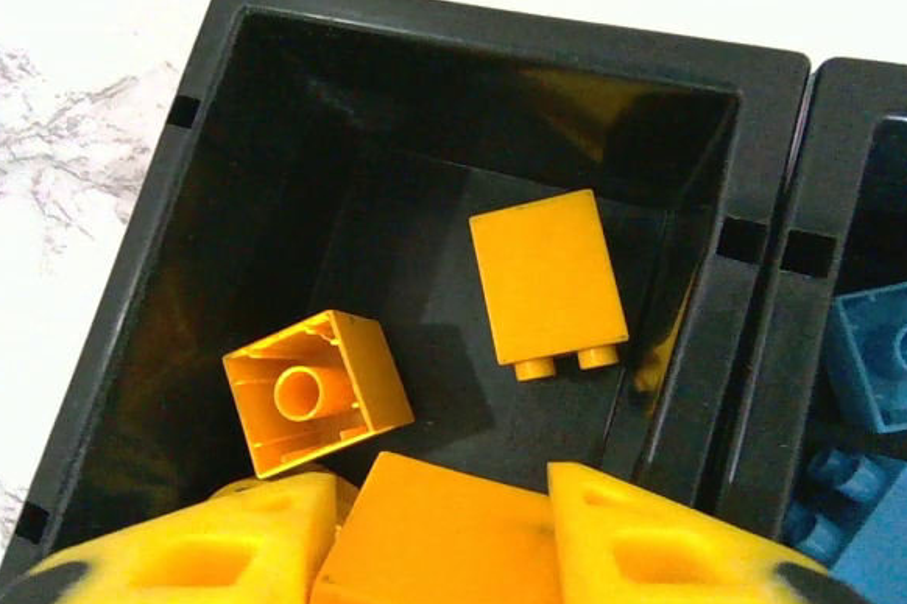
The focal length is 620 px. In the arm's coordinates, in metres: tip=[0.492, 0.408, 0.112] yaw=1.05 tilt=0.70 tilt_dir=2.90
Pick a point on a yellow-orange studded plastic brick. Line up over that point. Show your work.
Yellow-orange studded plastic brick: pixel (429, 579)
Going straight down, the gripper lands at: (432, 501)
Offset right in the picture ≈ 0.004 m
Offset up in the picture ≈ -0.006 m
Picture right, in the arm's axes = (cos(yaw), sin(yaw)) = (cos(1.05), sin(1.05)) = (0.498, 0.867)
Picture up, in the arm's axes = (-sin(yaw), cos(yaw)) = (-0.867, 0.498)
Move = offset right * picture right + offset up * picture up = 0.004 * (0.498, 0.867) + (-0.006) * (-0.867, 0.498) = (0.007, 0.000) m
Goal = tip + move = (0.492, 0.408) + (0.007, 0.000) = (0.499, 0.408) m
Distance to move = sqrt(0.007^2 + 0.000^2) = 0.007 m
Lined up already (within 0.02 m)? 0.007 < 0.02, so yes
